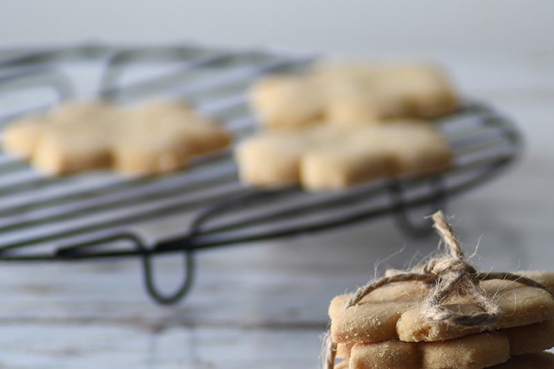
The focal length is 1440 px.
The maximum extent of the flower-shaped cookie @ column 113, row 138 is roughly eight centimetres.
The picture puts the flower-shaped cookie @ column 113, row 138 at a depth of fifty-two centimetres.
